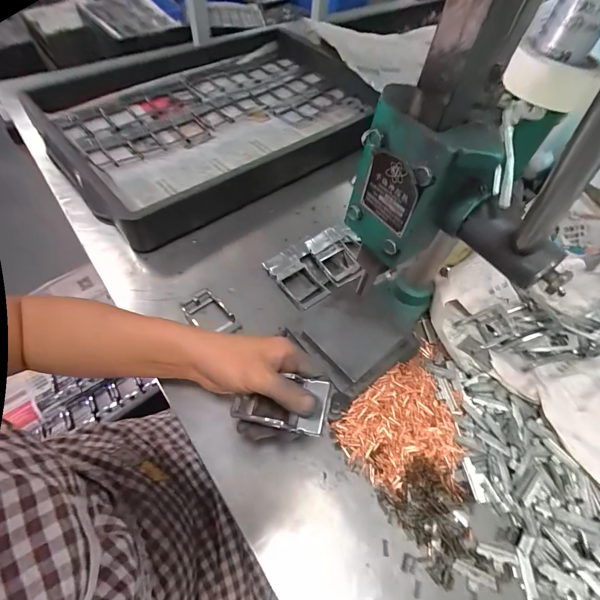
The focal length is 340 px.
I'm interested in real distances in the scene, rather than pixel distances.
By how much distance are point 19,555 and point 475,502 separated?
0.338 metres

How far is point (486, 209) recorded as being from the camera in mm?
187

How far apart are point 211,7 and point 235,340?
2.209 metres

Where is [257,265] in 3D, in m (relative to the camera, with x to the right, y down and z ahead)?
(-0.055, -0.044, 0.440)

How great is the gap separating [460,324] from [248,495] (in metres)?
0.288

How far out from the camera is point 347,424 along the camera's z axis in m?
0.327

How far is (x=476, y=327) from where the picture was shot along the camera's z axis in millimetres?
403

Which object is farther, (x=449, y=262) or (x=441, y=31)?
(x=449, y=262)

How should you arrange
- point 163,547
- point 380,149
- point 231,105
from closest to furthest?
point 380,149 → point 163,547 → point 231,105

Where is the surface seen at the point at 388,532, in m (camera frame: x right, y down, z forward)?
(0.075, 0.198, 0.288)

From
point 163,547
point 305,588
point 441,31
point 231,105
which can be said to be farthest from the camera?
point 231,105

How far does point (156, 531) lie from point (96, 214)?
15.07 inches

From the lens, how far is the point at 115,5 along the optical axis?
5.053 feet

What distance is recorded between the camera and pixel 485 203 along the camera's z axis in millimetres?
187

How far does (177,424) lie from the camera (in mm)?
509

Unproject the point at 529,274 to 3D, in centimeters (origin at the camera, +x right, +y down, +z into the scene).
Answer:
(11.9, -1.3, 17.6)

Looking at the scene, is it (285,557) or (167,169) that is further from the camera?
(167,169)

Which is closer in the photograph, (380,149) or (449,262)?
(380,149)

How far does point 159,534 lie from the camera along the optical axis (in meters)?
0.350

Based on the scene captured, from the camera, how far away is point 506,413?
34.6cm

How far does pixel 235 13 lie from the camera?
1818 mm

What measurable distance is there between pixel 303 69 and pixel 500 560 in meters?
0.799

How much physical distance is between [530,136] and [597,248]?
1.023ft
